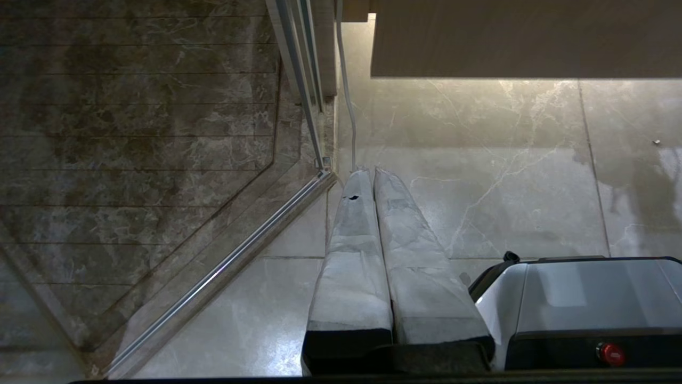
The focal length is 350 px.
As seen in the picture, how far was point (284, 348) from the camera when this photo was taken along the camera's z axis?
629 millimetres

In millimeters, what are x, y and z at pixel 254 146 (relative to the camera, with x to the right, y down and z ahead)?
(-175, -103, 730)

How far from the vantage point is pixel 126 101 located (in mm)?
760

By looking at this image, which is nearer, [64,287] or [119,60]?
[64,287]

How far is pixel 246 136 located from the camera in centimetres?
73.6

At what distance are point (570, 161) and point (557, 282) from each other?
1.341ft

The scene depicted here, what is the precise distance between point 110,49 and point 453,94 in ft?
2.615

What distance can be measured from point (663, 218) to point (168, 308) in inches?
38.66

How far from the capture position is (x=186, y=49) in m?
0.797

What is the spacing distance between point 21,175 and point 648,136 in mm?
1330

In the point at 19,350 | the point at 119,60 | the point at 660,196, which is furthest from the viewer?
the point at 119,60

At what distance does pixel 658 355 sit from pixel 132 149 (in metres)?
0.926

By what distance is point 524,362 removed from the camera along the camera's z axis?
0.424 meters

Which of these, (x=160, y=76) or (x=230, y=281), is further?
(x=160, y=76)

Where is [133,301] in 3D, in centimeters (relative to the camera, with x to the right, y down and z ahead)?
(-38.0, 19.7, 64.0)

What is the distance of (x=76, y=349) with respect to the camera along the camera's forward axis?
2.000ft

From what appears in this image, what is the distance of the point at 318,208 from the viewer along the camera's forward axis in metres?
0.710

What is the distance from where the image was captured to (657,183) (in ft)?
2.343

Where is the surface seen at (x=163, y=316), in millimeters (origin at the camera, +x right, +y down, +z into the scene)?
(-313, 217, 617)

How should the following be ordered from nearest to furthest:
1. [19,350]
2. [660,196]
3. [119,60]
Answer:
1. [19,350]
2. [660,196]
3. [119,60]

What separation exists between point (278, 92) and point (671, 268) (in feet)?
2.375

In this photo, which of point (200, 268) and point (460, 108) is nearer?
point (200, 268)

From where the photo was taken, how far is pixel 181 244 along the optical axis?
66.6cm
